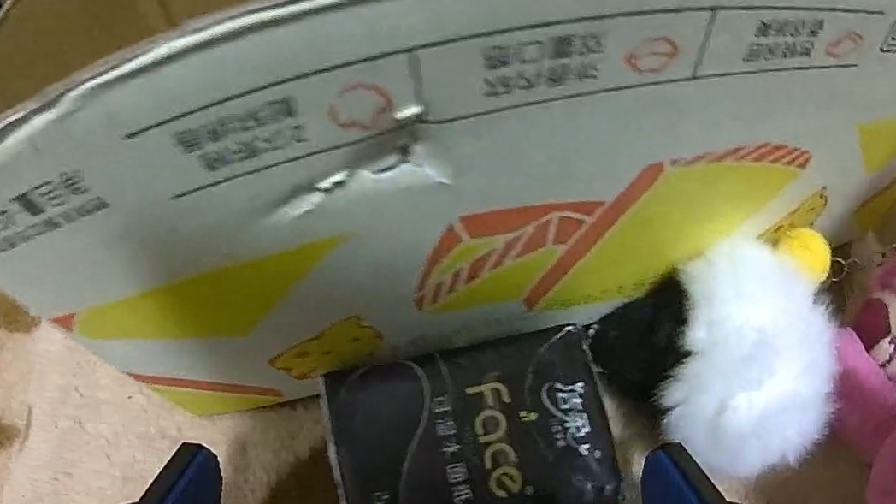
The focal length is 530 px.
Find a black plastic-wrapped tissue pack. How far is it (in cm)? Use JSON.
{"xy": [474, 443], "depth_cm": 11.2}
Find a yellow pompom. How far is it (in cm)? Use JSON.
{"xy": [806, 252], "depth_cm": 10.7}
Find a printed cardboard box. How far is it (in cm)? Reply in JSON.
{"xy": [457, 152], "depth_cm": 7.0}
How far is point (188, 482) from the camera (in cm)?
9.2
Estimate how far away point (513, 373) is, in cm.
11.9
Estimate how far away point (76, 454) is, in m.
0.15
